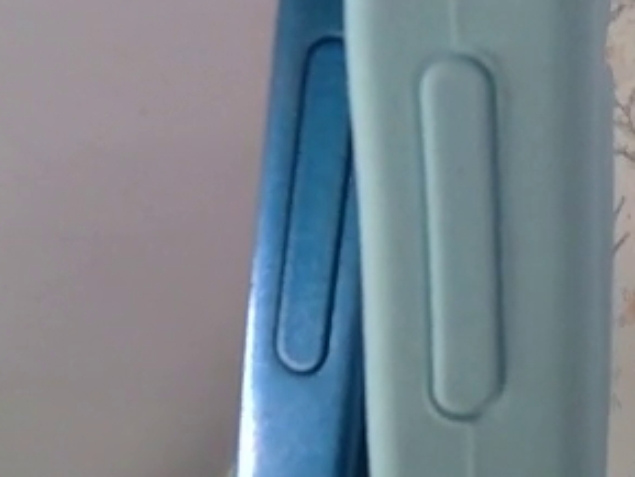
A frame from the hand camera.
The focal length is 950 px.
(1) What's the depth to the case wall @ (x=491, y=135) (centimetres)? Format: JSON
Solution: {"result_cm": 4.4}
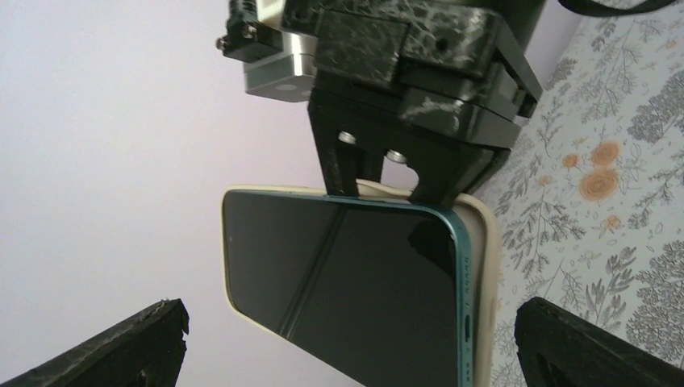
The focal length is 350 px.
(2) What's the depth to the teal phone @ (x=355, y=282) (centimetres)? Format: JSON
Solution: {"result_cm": 13.3}
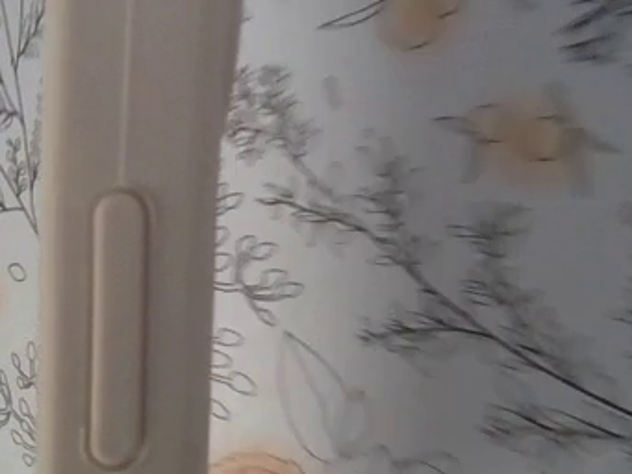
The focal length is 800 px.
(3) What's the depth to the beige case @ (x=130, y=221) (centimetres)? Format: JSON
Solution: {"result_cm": 4.9}
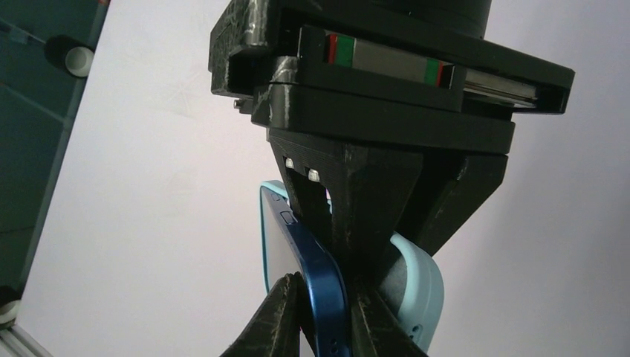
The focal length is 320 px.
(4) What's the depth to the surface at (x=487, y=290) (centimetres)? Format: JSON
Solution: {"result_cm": 41.0}
